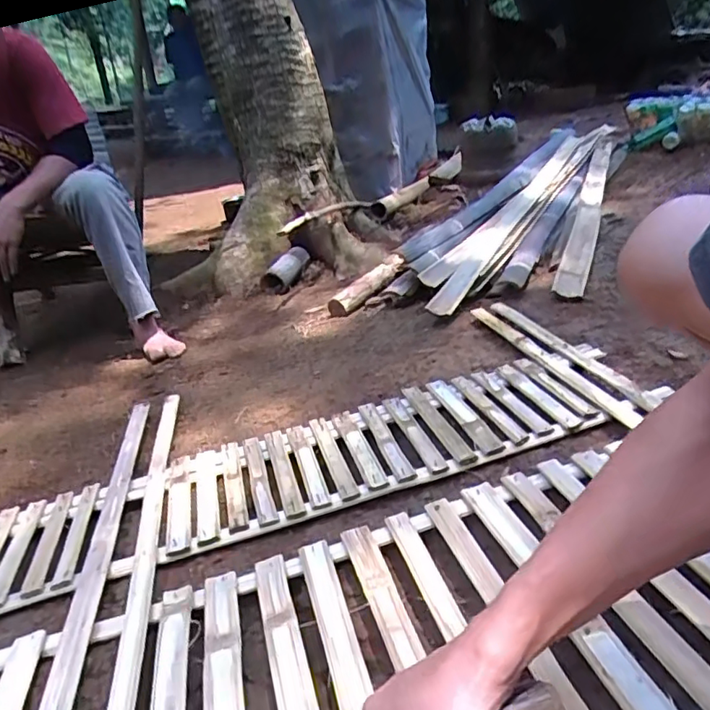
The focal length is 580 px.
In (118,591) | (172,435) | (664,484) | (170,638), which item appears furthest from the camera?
(172,435)

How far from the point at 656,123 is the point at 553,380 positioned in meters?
1.95

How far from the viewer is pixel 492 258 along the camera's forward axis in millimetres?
1391

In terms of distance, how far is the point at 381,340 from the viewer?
4.009 ft

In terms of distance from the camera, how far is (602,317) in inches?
45.31

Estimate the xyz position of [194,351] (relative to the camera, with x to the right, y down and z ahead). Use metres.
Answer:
(-0.396, -0.008, 1.430)

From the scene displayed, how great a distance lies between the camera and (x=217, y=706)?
507mm

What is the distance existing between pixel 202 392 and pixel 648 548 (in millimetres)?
957

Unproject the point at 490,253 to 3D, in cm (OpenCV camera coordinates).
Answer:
(33.2, -24.9, 141.4)

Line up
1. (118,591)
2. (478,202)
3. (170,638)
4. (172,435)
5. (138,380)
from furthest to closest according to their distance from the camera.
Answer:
(478,202) → (138,380) → (172,435) → (118,591) → (170,638)

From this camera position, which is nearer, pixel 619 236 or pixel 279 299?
pixel 619 236

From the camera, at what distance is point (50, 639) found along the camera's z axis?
61.5cm

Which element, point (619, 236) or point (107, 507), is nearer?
point (107, 507)

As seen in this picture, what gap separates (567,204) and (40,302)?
6.066 ft

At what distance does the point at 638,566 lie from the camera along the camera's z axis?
36.7 cm

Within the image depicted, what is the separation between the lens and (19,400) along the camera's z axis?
133.2 centimetres

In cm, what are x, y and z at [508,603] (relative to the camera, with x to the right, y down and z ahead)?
(9.9, 16.0, 37.3)

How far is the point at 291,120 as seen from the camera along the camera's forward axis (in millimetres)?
1796

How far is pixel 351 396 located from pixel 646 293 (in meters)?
0.63

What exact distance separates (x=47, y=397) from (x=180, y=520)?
29.97 inches

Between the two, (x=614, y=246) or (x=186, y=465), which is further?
(x=614, y=246)

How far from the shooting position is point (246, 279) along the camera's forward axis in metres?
1.92

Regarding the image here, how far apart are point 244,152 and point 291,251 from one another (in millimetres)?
353
